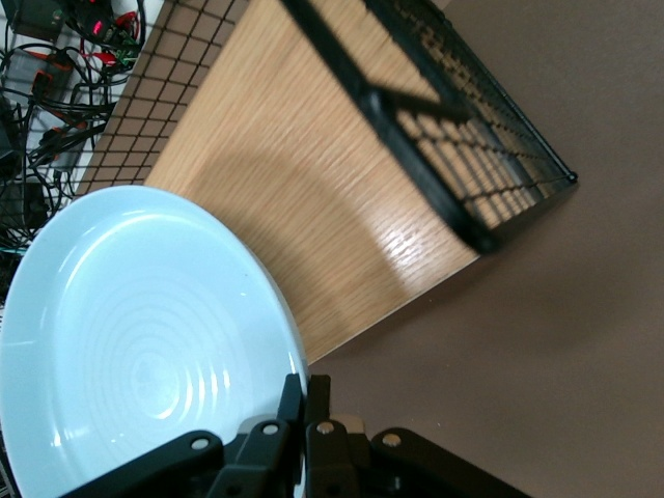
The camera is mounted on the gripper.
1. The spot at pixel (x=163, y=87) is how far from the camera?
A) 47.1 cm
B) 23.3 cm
A
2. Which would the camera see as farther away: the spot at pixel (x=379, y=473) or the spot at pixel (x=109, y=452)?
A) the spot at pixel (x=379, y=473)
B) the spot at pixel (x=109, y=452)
B
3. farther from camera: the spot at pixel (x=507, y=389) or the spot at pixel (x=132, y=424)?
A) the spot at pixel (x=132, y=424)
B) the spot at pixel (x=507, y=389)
B
